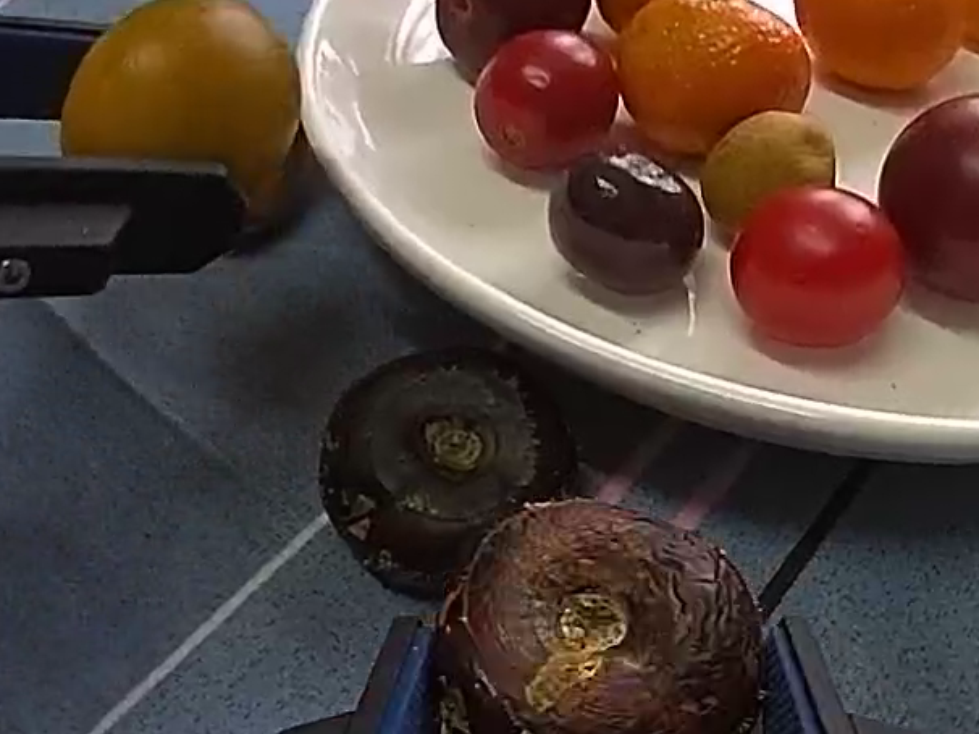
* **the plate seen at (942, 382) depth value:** 179 mm
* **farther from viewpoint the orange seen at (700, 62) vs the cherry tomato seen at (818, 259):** the orange
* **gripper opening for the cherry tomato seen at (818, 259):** 31 mm
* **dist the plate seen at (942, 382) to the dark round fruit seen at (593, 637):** 98 mm
